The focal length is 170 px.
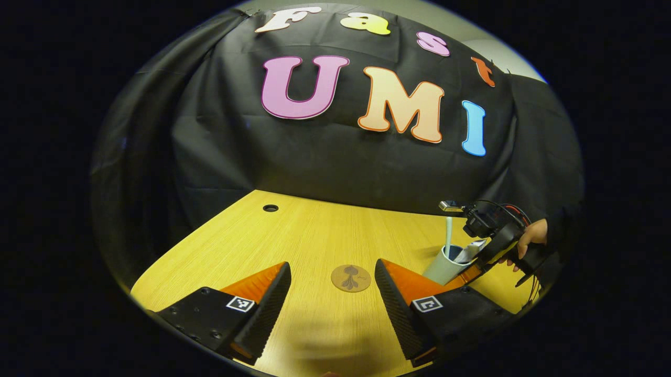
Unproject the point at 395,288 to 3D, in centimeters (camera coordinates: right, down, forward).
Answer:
(4.1, 7.5, 9.1)

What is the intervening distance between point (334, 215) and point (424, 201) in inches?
15.96

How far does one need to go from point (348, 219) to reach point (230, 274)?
16.39 inches

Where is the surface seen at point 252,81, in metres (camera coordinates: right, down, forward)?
(-0.306, -0.462, 0.433)

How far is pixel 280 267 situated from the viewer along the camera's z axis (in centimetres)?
12.4

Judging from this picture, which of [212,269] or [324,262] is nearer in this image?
[212,269]

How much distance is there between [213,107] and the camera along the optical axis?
0.446 metres

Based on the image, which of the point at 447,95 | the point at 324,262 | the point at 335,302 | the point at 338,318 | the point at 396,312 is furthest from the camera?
the point at 447,95

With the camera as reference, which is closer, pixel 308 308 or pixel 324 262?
pixel 308 308

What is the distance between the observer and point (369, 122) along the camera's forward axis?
1.740 ft

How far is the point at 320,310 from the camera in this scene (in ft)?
0.702

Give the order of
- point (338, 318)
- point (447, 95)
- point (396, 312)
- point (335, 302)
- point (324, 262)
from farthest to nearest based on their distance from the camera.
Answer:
point (447, 95)
point (324, 262)
point (335, 302)
point (338, 318)
point (396, 312)

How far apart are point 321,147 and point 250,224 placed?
37.0 cm

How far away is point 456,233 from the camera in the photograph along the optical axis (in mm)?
527

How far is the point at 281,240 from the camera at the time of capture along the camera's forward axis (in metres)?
0.391

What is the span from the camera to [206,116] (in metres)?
0.455

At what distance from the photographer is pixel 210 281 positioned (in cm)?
20.3

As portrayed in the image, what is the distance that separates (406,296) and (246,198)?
24.75 inches

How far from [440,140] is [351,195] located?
449mm

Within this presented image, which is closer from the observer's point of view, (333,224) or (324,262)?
(324,262)

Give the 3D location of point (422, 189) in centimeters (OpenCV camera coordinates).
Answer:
(36.4, -1.4, 63.6)

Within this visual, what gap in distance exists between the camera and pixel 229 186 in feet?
1.969

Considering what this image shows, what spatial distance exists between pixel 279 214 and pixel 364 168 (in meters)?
0.352
